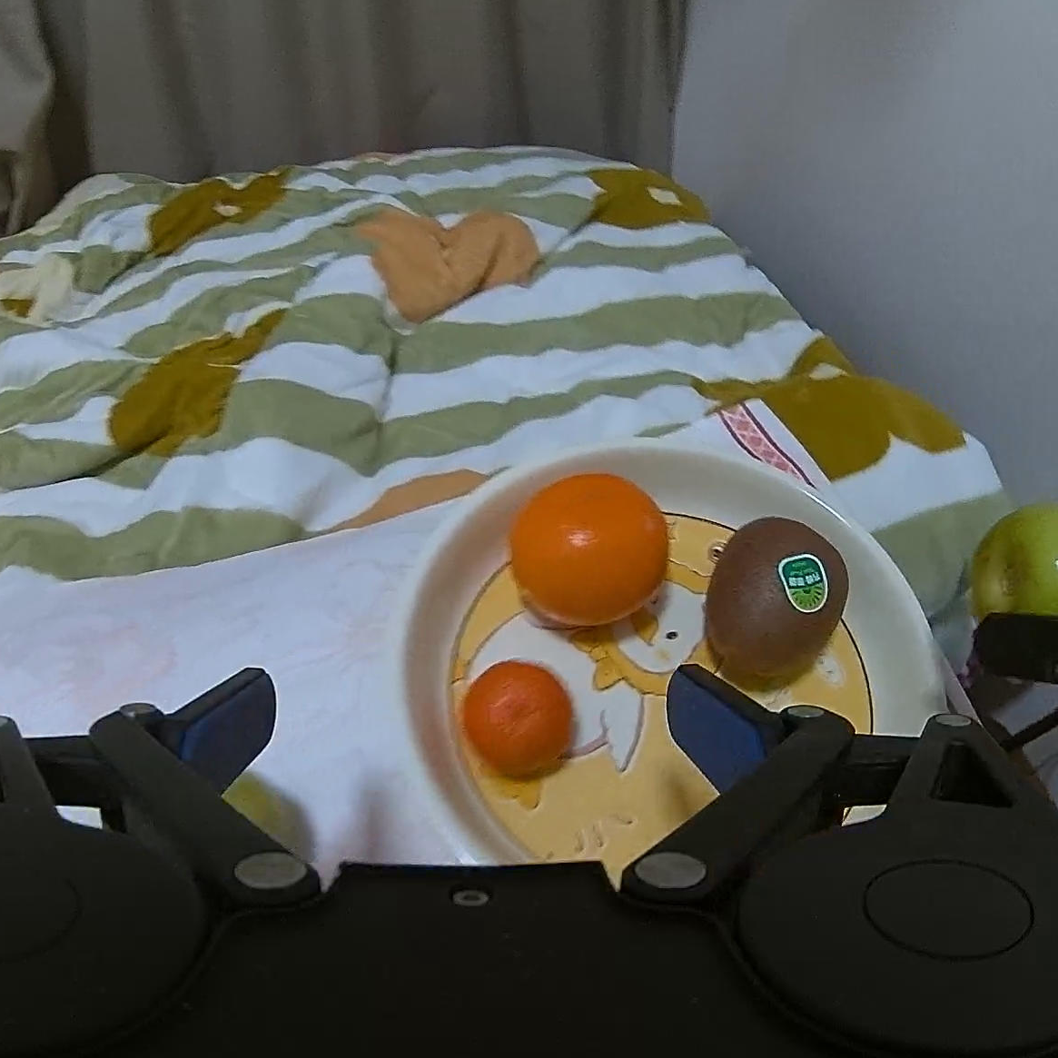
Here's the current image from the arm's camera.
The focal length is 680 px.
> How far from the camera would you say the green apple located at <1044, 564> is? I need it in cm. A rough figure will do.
The camera is 14 centimeters from the green apple located at <1044, 564>.
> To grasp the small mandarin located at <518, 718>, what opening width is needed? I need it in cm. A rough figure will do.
Something like 3 centimeters.
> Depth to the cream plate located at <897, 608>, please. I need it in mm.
I'd say 225 millimeters.
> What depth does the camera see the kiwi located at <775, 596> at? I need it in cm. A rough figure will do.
Somewhere near 21 centimeters.
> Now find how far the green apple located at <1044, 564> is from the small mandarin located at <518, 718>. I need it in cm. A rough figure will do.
Close to 16 centimeters.
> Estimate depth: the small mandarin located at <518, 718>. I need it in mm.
It's roughly 200 millimeters from the lens.
